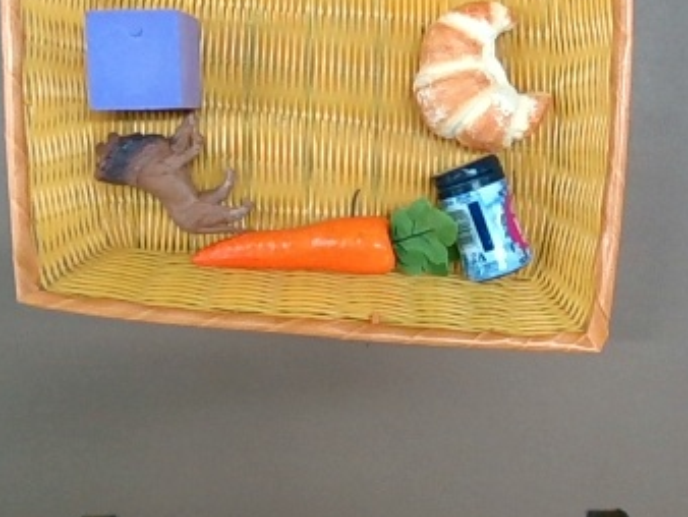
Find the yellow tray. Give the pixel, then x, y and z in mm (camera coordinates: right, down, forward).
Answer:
(619, 112), at (174, -92, 482)

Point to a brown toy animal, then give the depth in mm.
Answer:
(165,174), 551 mm

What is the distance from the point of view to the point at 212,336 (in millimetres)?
600

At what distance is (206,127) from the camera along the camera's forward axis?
572 millimetres

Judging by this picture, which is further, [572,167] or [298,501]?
[298,501]

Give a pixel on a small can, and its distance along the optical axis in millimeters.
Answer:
[485, 220], 519 millimeters

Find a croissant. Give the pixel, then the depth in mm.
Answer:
[477,78], 506 mm

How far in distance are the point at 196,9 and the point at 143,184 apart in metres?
0.129

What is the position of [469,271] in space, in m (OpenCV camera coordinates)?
(0.086, 0.009, 0.538)

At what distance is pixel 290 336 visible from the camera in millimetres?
594

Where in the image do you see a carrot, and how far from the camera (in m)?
(300, 245), 0.554 m

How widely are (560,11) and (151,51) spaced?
0.272 meters

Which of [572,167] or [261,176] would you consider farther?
[261,176]

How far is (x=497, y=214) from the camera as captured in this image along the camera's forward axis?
0.519 metres

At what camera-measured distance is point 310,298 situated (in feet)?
1.796

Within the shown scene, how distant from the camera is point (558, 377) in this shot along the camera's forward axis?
1.895 feet

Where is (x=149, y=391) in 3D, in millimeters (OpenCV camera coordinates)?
(-146, 100, 611)

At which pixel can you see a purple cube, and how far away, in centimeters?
[143,60], 50.7 centimeters

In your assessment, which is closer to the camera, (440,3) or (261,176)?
(440,3)

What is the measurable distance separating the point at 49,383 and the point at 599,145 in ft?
1.442

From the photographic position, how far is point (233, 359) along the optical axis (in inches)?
23.65

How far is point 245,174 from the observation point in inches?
22.64

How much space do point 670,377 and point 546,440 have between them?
10.4 cm
